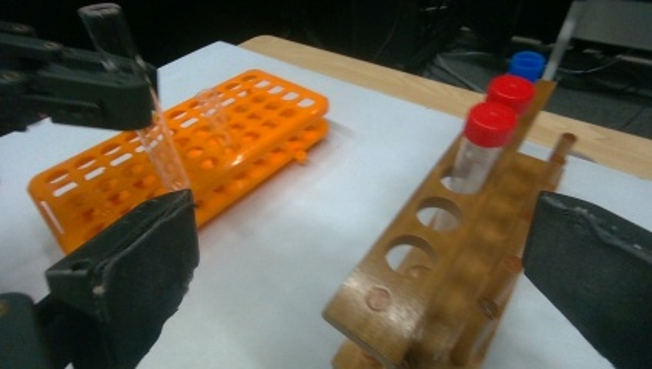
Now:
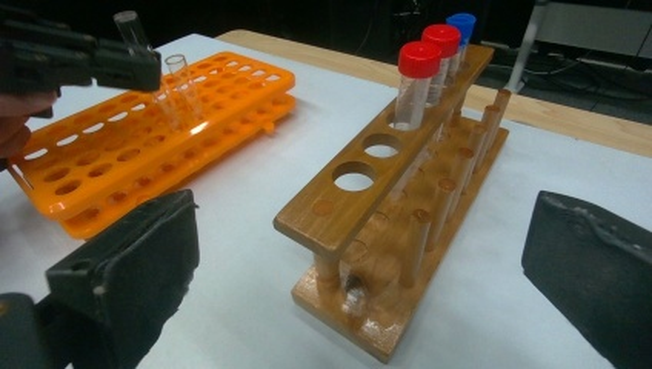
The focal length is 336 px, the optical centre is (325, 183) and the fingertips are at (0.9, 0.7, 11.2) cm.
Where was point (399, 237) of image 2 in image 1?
[448, 298]
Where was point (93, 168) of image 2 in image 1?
[123, 206]
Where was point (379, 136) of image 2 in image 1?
[434, 198]
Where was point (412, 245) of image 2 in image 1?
[470, 332]
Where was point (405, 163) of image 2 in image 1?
[466, 237]
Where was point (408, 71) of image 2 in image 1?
[476, 138]
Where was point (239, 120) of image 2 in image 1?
[271, 151]
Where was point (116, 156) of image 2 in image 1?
[146, 192]
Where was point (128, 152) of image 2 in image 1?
[158, 188]
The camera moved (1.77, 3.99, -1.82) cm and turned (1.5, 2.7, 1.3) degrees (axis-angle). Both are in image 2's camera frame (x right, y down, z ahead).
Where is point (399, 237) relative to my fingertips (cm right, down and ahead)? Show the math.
Match in image 1: (448, 298)
Lens distortion: small
Corrected for the turn = (448, 298) rotated by (-1.5, -2.7, -1.3) degrees = (434, 303)
Parallax in y = 303 - 237 = 66 px
Pixels from centre = 303 - 183 = 120 px
Depth = (focal length · move down - pixels from centre · move ahead) / parallax = (336 · 3.99 - 120 · (-1.82)) / 66 = (1340.64 - (-218.4)) / 66 = 1559.04 / 66 = 23.6 cm
Right of the camera = (x - centre x) · depth / focal length = (399 - 325) · 23.6 / 336 = 5.2 cm
Down from the camera = (y - centre y) · depth / focal length = (237 - 183) · 23.6 / 336 = 3.8 cm
From the fingertips = (right, down, depth) - fingertips = (5.2, 3.8, 23.6) - (0.9, 0.7, 11.2) = (4.3, 3.1, 12.4) cm
If I closed now, would that point be between the fingertips? no
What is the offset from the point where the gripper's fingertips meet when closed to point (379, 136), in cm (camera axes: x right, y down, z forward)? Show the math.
Match in image 1: (434, 198)
Lens distortion: small
Corrected for the turn = (434, 198) rotated by (-1.5, -2.7, -1.3) degrees = (417, 204)
Parallax in y = 204 - 136 = 68 px
Pixels from centre = 204 - 183 = 21 px
Depth = (focal length · move down - pixels from centre · move ahead) / parallax = (336 · 3.99 - 21 · (-1.82)) / 68 = (1340.64 - (-38.22)) / 68 = 1378.86 / 68 = 20.3 cm
Right of the camera = (x - centre x) · depth / focal length = (379 - 325) · 20.3 / 336 = 3.3 cm
Down from the camera = (y - centre y) · depth / focal length = (136 - 183) · 20.3 / 336 = -2.8 cm
From the fingertips = (right, down, depth) - fingertips = (3.3, -2.8, 20.3) - (0.9, 0.7, 11.2) = (2.4, -3.5, 9.1) cm
If I closed now, would that point be between the fingertips? no
